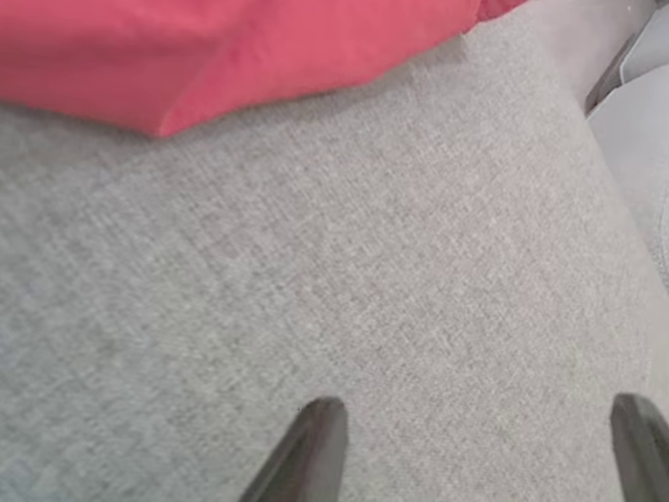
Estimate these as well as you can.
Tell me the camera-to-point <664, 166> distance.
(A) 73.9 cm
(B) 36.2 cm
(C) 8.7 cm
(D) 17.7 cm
A
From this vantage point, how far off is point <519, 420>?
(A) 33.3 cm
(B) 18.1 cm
B
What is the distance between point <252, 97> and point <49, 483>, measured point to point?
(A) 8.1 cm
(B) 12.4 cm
A
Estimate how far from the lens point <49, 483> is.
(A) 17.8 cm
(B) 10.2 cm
B
